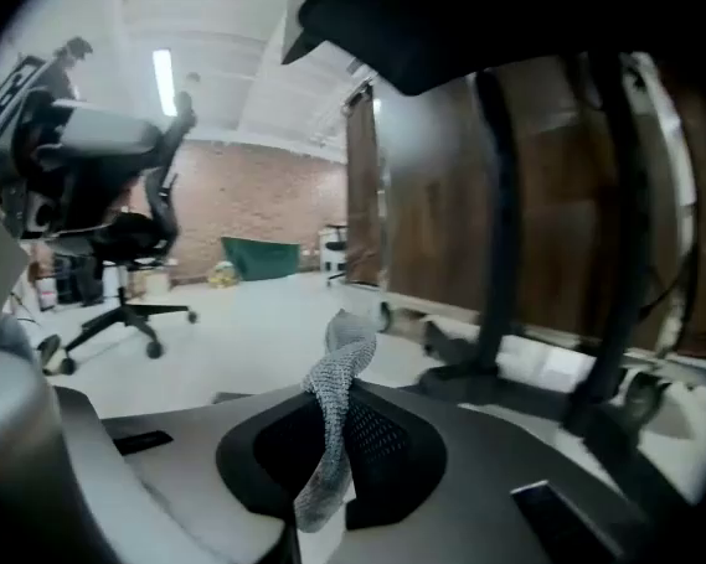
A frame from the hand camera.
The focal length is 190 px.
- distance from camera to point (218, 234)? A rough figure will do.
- 2.73 m
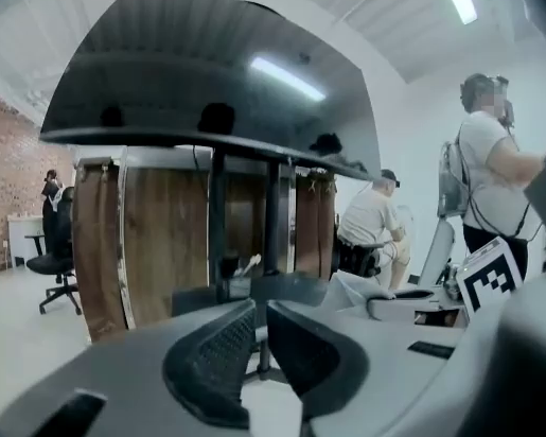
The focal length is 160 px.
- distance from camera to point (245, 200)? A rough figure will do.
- 0.67 m
